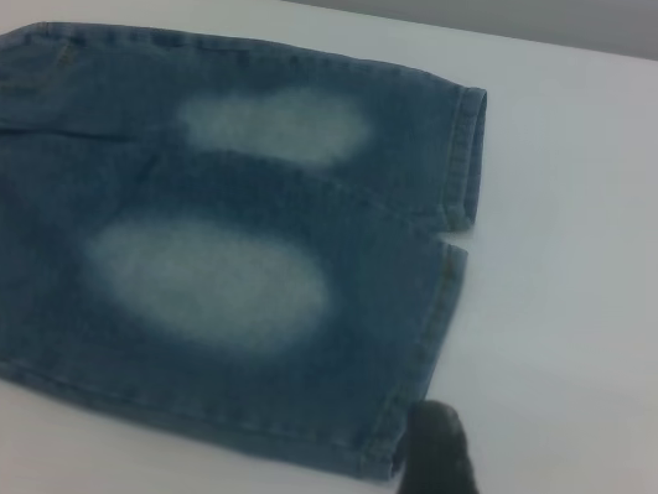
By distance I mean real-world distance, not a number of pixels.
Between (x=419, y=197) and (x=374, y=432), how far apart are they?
200 millimetres

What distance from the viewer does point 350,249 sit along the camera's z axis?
1.762 ft

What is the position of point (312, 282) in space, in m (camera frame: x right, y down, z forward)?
(-0.011, 0.025, 0.521)

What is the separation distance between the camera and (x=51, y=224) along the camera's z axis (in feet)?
1.805

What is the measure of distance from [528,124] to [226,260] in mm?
298

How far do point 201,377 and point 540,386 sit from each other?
21.8 centimetres

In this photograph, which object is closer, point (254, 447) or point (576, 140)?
point (254, 447)

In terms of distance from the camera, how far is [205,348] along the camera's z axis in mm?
490

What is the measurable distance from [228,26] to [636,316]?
18.38 inches

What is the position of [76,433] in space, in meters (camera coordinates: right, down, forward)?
(-0.154, 0.114, 0.461)

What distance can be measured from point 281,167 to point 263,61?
0.150 m

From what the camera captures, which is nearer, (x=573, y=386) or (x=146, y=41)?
(x=573, y=386)

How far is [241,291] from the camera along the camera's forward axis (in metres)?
0.518

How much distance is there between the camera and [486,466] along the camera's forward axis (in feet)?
1.488

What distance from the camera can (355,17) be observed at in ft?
2.513

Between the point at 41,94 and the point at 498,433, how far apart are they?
472 mm

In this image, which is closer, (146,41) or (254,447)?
(254,447)

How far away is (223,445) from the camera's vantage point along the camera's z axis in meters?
0.453

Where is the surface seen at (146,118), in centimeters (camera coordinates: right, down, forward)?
(-15.3, -10.9, 63.5)

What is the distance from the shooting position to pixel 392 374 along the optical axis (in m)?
0.482

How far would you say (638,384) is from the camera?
19.38 inches
